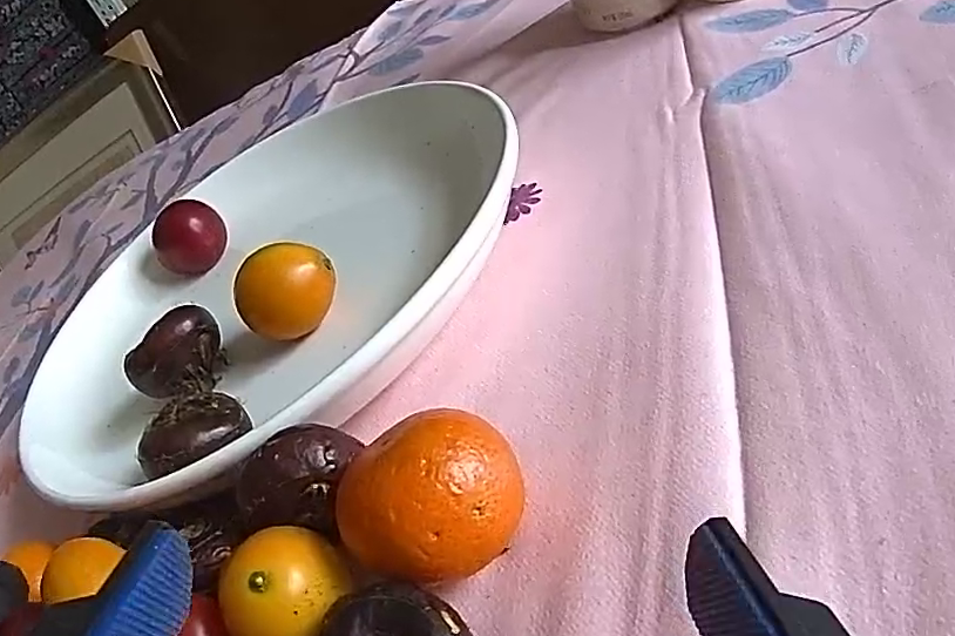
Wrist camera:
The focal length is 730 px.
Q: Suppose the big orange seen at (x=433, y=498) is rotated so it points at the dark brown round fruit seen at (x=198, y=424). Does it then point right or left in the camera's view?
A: Left.
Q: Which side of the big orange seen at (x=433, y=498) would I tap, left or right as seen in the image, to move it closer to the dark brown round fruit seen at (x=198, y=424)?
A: Right.
